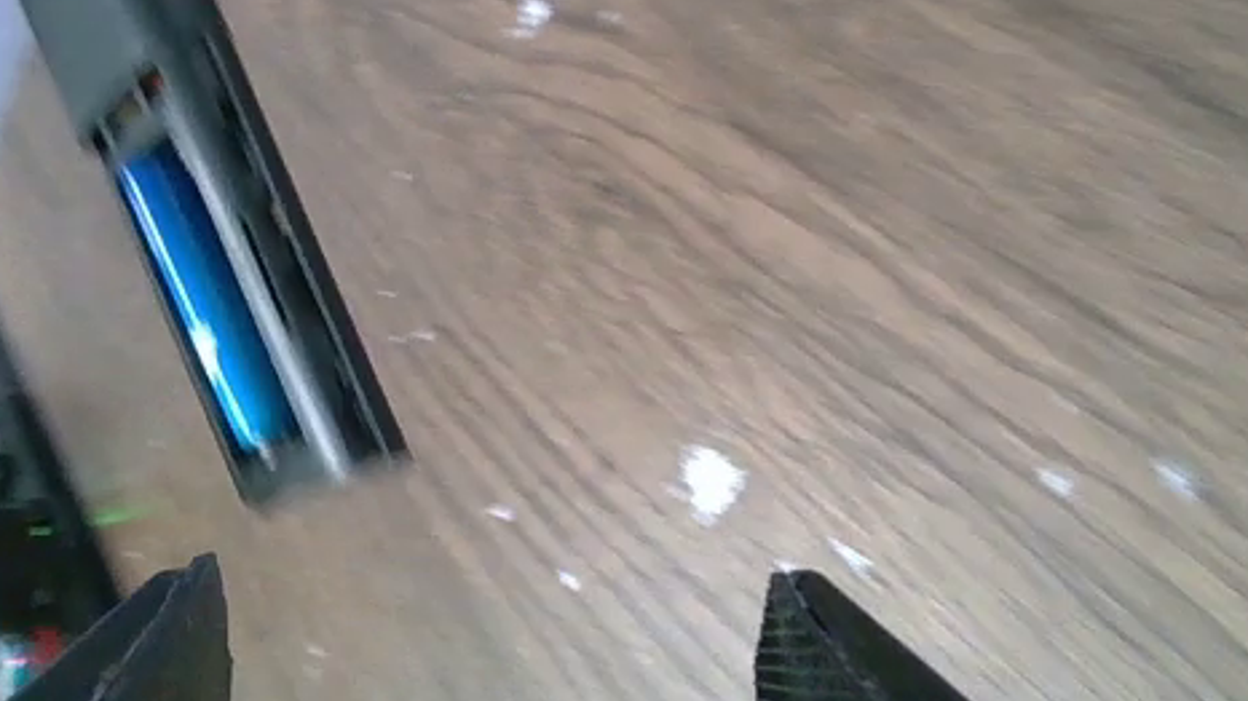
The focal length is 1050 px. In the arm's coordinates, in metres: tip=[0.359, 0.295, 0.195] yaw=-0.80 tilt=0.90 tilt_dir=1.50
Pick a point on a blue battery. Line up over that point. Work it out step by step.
Blue battery: pixel (162, 196)
Where the gripper would land: (1056, 530)
Error right in the picture ≈ -0.067 m
Error up in the picture ≈ 0.052 m
Picture right, in the arm's axes = (cos(yaw), sin(yaw)) = (cos(-0.80), sin(-0.80)) = (0.697, -0.717)
Picture up, in the arm's axes = (-sin(yaw), cos(yaw)) = (0.717, 0.697)
Move = error right × picture right + error up × picture up = -0.067 × (0.697, -0.717) + 0.052 × (0.717, 0.697) = (-0.009, 0.084) m
Goal = tip + move = (0.359, 0.295) + (-0.009, 0.084) = (0.350, 0.379) m
Length of the move = √((-0.009)² + 0.084²) = 0.084 m
Lined up before moving (within 0.02 m)? 0.084 ≥ 0.02, so no
